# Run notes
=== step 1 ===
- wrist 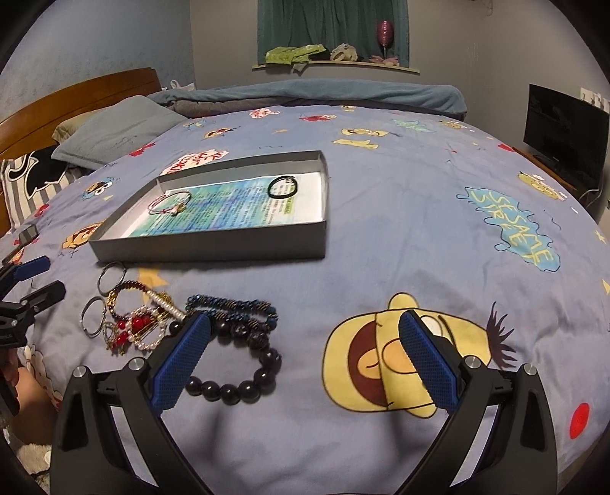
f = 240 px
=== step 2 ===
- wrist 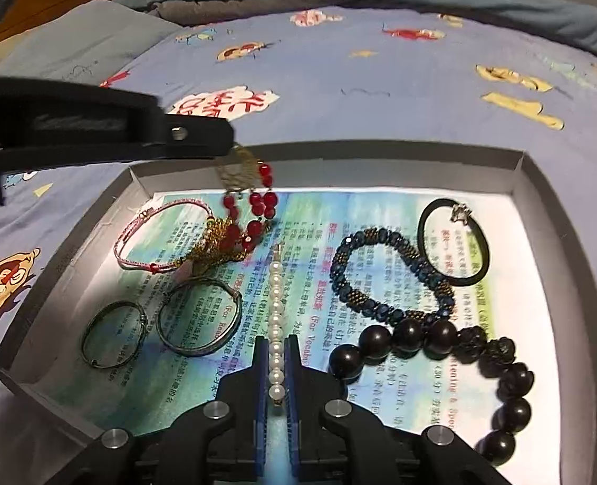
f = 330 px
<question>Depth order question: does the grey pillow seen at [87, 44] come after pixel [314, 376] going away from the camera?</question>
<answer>Yes.</answer>
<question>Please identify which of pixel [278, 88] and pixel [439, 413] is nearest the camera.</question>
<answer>Pixel [439, 413].</answer>
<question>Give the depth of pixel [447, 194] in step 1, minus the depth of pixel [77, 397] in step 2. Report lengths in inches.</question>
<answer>5 in.</answer>
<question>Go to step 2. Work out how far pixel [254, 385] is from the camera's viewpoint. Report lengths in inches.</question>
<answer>4 in.</answer>
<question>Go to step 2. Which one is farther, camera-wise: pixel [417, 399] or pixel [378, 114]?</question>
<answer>Pixel [378, 114].</answer>
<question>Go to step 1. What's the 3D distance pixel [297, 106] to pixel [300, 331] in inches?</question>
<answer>46 in.</answer>
